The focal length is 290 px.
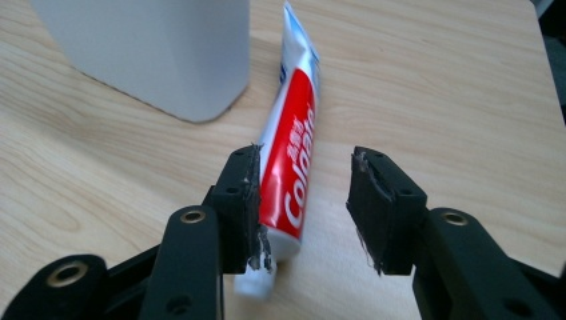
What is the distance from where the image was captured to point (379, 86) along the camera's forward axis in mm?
246

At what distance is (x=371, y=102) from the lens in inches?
9.23

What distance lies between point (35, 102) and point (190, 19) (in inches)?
5.98

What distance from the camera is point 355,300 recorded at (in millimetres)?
147

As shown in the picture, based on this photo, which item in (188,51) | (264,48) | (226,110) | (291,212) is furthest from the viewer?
(264,48)

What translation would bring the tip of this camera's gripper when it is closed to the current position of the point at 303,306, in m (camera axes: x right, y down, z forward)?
(0.002, 0.066, 0.032)

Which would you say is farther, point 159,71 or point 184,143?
point 184,143

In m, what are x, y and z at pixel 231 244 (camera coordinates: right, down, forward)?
(-0.014, 0.023, 0.078)

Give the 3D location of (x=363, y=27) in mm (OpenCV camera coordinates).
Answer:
(85, -138, 301)

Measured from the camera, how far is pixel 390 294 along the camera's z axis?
0.150m

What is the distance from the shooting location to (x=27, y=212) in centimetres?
16.2

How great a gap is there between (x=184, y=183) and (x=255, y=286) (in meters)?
0.088

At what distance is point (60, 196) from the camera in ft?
0.553

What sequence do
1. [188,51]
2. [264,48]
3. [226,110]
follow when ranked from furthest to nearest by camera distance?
[264,48] → [226,110] → [188,51]

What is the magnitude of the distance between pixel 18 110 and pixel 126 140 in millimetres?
86

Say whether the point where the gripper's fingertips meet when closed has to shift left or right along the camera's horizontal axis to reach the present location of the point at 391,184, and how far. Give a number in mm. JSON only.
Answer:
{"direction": "right", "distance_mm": 20}

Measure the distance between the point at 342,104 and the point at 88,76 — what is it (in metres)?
0.203

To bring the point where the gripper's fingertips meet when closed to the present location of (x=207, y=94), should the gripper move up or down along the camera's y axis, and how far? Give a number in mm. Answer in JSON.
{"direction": "up", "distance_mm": 49}

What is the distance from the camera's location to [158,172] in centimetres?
18.3

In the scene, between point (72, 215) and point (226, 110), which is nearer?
point (72, 215)

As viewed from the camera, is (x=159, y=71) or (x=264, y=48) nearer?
(x=159, y=71)

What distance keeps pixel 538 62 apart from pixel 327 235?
293mm

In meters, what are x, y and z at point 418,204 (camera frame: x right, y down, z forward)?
(0.034, 0.011, 0.073)

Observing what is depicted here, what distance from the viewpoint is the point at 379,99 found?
0.237m

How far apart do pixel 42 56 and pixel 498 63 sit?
411 millimetres

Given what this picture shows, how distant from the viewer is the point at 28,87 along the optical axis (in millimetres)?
218

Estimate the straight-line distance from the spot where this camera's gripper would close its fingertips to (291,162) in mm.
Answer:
35
